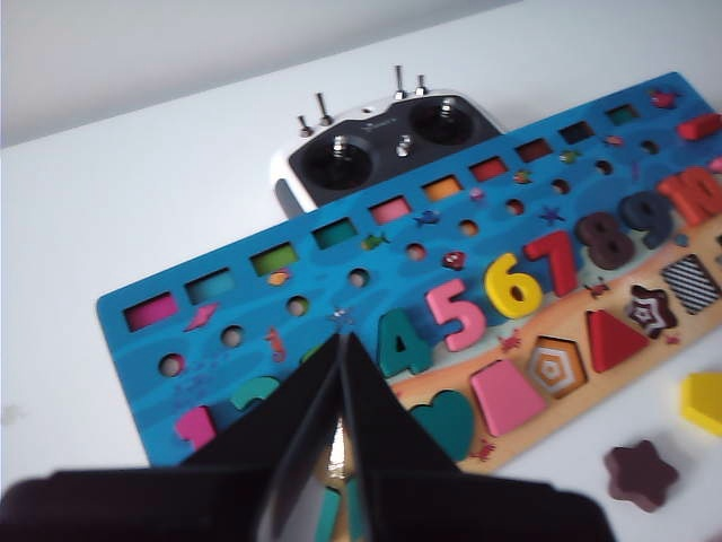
from the fingertips, is the remote controller at (389, 148) under 12cm away
Return JSON.
=> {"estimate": false}
